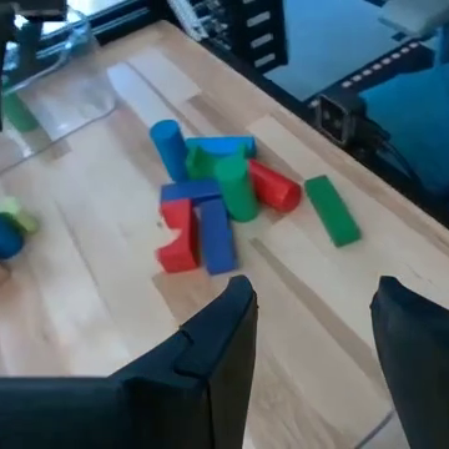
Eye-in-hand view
Operator: Does the right side of the frame lie nearer to the green bar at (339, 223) than the left side does?
(a) yes
(b) no
Robot: a
Operator: Which side edge of the frame is the green bar closest to: right or left?
(a) right
(b) left
Robot: a
